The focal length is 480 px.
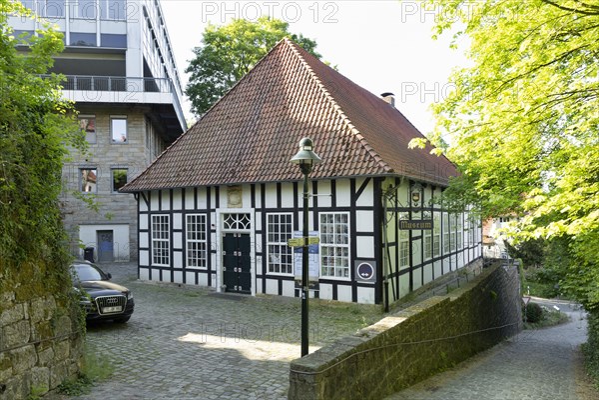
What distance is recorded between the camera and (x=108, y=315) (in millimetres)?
10258

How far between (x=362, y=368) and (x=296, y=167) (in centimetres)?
813

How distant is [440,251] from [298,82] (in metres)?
8.45

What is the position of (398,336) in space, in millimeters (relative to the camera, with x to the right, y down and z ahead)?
(1595, 2188, 7641)

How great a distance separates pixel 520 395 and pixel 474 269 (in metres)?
16.7

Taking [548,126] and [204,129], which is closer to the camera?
[548,126]

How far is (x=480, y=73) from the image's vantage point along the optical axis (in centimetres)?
1029

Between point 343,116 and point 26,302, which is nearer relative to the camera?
point 26,302

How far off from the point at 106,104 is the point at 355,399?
23.7 m

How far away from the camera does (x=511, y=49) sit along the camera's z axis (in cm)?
891

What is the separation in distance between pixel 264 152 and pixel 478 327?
8.03 meters

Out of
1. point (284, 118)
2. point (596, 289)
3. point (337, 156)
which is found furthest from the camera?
point (284, 118)

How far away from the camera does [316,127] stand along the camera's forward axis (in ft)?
47.5

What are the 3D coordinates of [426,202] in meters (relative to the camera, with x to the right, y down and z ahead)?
(4.50, 0.09, 16.81)

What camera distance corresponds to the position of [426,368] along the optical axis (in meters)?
8.96

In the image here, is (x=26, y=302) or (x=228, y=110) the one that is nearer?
(x=26, y=302)

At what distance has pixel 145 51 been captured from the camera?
29.2 metres

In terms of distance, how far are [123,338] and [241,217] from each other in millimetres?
6315

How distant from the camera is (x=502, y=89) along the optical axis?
818 centimetres

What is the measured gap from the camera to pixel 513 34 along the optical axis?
26.0 ft

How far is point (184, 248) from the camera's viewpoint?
16578mm

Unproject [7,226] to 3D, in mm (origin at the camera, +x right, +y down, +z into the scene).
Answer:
(-3438, 311, 5602)

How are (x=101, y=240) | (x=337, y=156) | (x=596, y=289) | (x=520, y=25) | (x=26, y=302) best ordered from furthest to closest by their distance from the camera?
(x=101, y=240) → (x=337, y=156) → (x=596, y=289) → (x=520, y=25) → (x=26, y=302)
